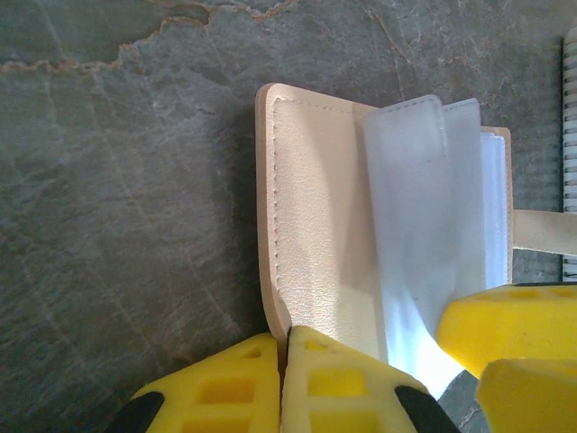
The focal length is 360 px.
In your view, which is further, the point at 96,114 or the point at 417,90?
the point at 417,90

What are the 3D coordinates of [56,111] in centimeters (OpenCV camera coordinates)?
(-4.2, -2.0, 6.5)

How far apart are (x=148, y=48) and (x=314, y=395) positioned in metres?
0.079

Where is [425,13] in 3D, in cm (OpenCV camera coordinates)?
(5.9, -8.5, 14.7)

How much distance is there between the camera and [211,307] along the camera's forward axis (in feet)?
0.277

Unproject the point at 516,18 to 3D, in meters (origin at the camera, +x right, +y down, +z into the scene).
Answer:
(0.139, -0.119, 0.211)

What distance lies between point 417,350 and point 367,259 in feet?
0.132

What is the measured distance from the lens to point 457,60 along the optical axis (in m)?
0.164

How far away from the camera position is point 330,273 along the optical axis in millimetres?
102

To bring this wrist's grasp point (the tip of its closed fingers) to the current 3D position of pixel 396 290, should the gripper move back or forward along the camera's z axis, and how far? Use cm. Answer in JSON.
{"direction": "forward", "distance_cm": 2.4}

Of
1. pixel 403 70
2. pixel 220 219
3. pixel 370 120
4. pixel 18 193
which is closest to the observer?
pixel 18 193

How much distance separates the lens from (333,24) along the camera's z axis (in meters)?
0.112

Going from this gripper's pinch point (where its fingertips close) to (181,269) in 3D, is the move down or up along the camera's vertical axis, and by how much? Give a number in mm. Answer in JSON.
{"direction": "up", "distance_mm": 23}

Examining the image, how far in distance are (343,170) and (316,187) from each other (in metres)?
0.012

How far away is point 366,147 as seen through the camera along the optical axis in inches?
4.38

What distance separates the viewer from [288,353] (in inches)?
3.03

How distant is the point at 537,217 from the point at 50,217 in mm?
199

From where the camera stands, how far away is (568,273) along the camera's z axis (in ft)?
0.840

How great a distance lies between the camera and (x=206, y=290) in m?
0.084

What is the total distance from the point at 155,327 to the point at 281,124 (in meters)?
0.057

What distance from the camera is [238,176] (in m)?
0.089

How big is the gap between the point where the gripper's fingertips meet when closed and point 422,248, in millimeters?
59

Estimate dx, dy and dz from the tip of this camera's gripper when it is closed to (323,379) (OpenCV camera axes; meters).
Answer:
(0.007, -0.003, -0.024)

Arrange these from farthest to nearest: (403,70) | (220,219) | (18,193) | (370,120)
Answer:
(403,70) → (370,120) → (220,219) → (18,193)

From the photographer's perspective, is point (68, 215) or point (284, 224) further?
point (284, 224)

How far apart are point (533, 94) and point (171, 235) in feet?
0.836

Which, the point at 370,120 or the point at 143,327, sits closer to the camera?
the point at 143,327
